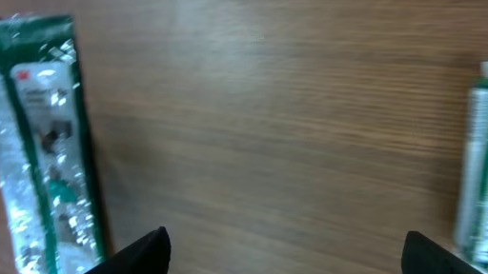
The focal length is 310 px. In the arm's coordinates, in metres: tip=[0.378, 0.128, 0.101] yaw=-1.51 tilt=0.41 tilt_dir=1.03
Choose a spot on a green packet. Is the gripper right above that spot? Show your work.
Green packet: at (37, 127)
Spot straight below the gripper: (345, 155)
Gap right in the picture ≈ -0.287 m
Gap up in the picture ≈ 0.000 m
Picture right, in the arm's axes = (cos(yaw), sin(yaw)) = (cos(-1.51), sin(-1.51)) = (0.061, -0.998)
Picture up, in the arm's axes = (-sin(yaw), cos(yaw)) = (0.998, 0.061)
Move = gap right * picture right + gap up * picture up = -0.287 * (0.061, -0.998) + 0.000 * (0.998, 0.061) = (-0.018, 0.286) m
Target = tip + move = (0.378, 0.128) + (-0.018, 0.286) = (0.360, 0.414) m
Length of the move = sqrt((-0.018)^2 + 0.286^2) = 0.287 m
Lined up (within 0.02 m)? 0.287 >= 0.02, so no
